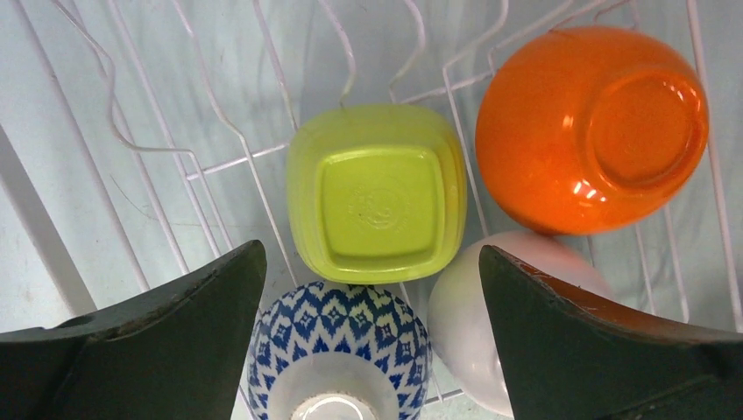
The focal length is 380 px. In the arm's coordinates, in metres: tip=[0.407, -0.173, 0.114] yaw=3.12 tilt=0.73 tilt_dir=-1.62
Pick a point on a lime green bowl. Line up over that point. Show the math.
Lime green bowl: pixel (377, 192)
Going straight down, the gripper lands at: (368, 239)
Offset right in the picture ≈ 0.005 m
Offset up in the picture ≈ 0.022 m
Picture right, in the arm's axes = (cos(yaw), sin(yaw)) = (cos(3.12), sin(3.12)) = (-1.000, 0.022)
Picture up, in the arm's axes = (-sin(yaw), cos(yaw)) = (-0.022, -1.000)
Move = offset right × picture right + offset up × picture up = 0.005 × (-1.000, 0.022) + 0.022 × (-0.022, -1.000) = (-0.005, -0.022) m
New position = tip + move = (0.407, -0.173) + (-0.005, -0.022) = (0.402, -0.195) m
Length of the move = √((-0.005)² + (-0.022)²) = 0.023 m
Lined up to begin with (within 0.02 m)? 0.023 ≥ 0.02, so no
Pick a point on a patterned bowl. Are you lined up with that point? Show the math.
Patterned bowl: pixel (337, 350)
Going straight down, the gripper lands at: (368, 239)
Offset right in the picture ≈ -0.016 m
Offset up in the picture ≈ -0.059 m
Picture right, in the arm's axes = (cos(yaw), sin(yaw)) = (cos(3.12), sin(3.12)) = (-1.000, 0.022)
Picture up, in the arm's axes = (-sin(yaw), cos(yaw)) = (-0.022, -1.000)
Move = offset right × picture right + offset up × picture up = -0.016 × (-1.000, 0.022) + (-0.059) × (-0.022, -1.000) = (0.017, 0.059) m
New position = tip + move = (0.407, -0.173) + (0.017, 0.059) = (0.424, -0.114) m
Length of the move = √(0.017² + 0.059²) = 0.061 m
Lined up (within 0.02 m)? 0.061 ≥ 0.02, so no
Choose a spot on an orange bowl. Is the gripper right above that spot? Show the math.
Orange bowl: pixel (591, 127)
Going straight down, the gripper lands at: (368, 239)
Offset right in the picture ≈ 0.096 m
Offset up in the picture ≈ 0.051 m
Picture right, in the arm's axes = (cos(yaw), sin(yaw)) = (cos(3.12), sin(3.12)) = (-1.000, 0.022)
Picture up, in the arm's axes = (-sin(yaw), cos(yaw)) = (-0.022, -1.000)
Move = offset right × picture right + offset up × picture up = 0.096 × (-1.000, 0.022) + 0.051 × (-0.022, -1.000) = (-0.097, -0.049) m
New position = tip + move = (0.407, -0.173) + (-0.097, -0.049) = (0.310, -0.222) m
Length of the move = √((-0.097)² + (-0.049)²) = 0.109 m
Lined up (within 0.02 m)? 0.109 ≥ 0.02, so no
